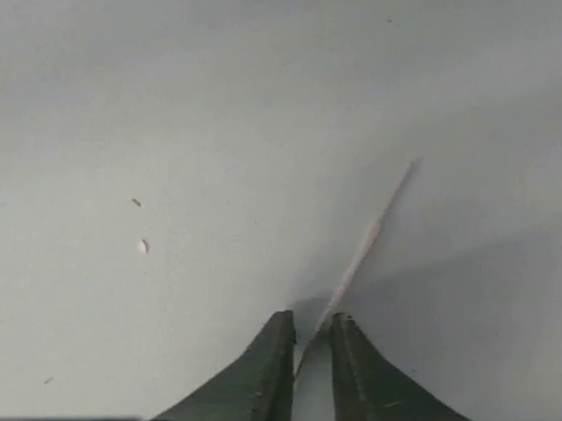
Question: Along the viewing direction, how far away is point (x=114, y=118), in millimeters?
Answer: 164 mm.

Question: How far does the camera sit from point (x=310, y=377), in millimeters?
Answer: 150 mm.

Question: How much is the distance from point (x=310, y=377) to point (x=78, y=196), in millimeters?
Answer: 83 mm.

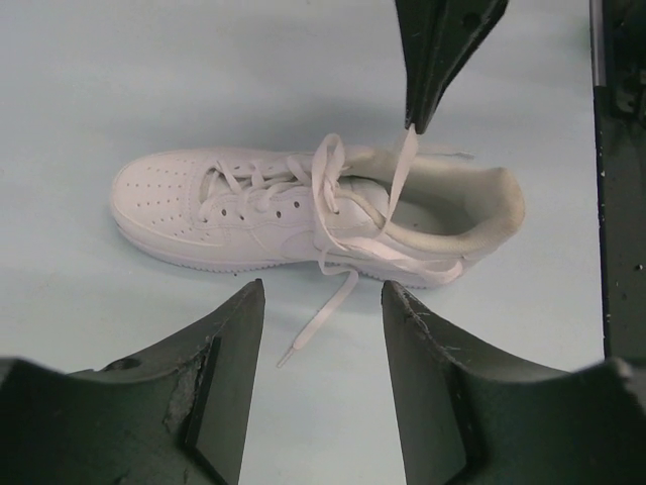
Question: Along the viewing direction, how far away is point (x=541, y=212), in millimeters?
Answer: 354 mm.

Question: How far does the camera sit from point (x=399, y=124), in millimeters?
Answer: 367 mm.

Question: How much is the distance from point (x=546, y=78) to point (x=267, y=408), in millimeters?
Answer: 407 mm.

